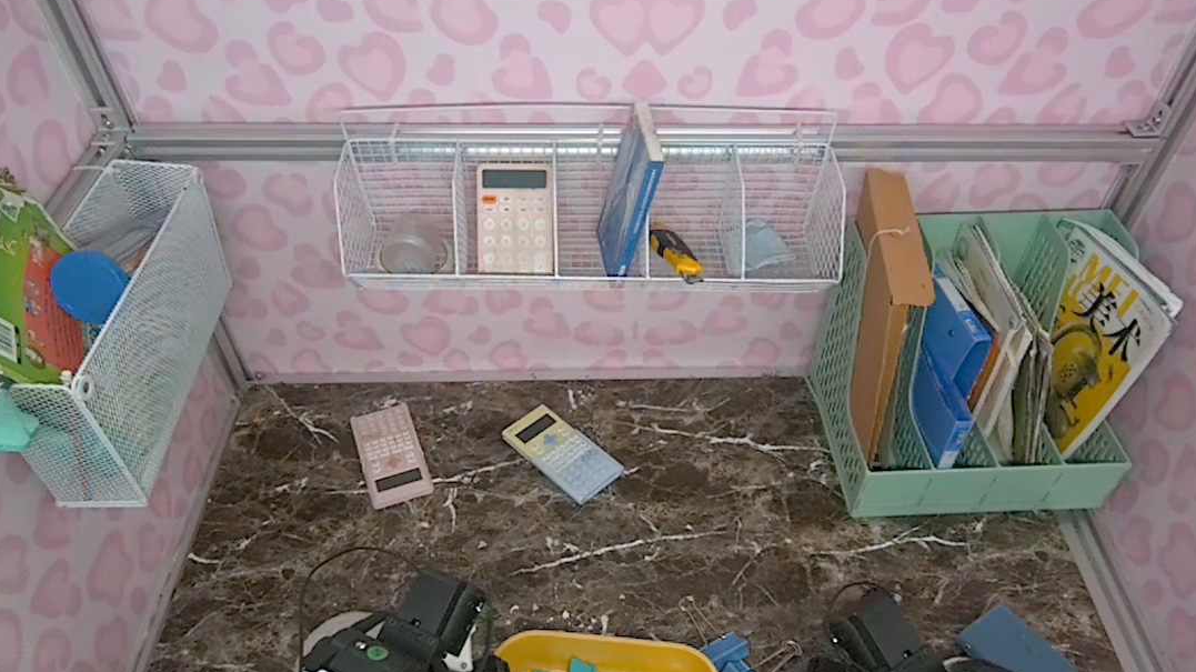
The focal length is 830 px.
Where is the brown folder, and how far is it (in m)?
(895, 276), 0.852 m
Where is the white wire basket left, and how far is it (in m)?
(94, 420), 0.723 m
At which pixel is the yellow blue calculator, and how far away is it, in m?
(546, 439), 1.146 m
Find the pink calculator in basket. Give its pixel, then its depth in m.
(513, 203), 0.959 m
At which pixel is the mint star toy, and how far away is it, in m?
(9, 429), 0.638 m
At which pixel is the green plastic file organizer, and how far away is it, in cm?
(967, 362), 97.5 cm
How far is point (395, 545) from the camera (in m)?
1.052
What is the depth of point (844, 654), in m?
0.700
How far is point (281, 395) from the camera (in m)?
1.223
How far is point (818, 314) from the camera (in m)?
1.196
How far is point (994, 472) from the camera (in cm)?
101.3
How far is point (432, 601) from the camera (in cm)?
67.4
